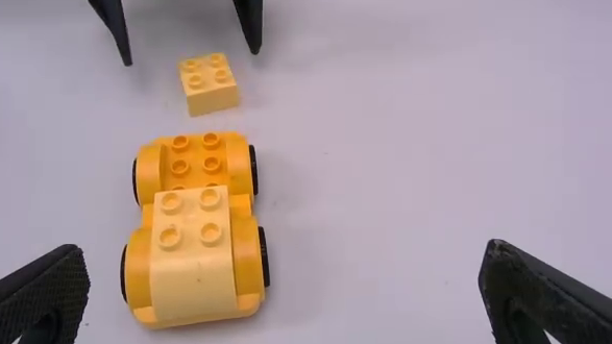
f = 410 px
Tell me whether the jaws would still fall short of the fitted block at [193, 251] once pushed 1 inch along their axis. Write 1 for yes and 0 for no. -> 1
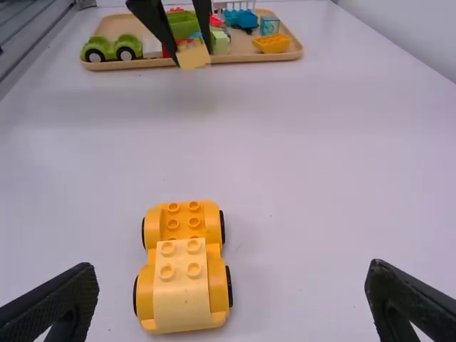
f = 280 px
Tell me whether the jaws would still fall short of the paler yellow studded block once pushed 1 inch along their axis. Write 1 for yes and 0 for no. -> 1
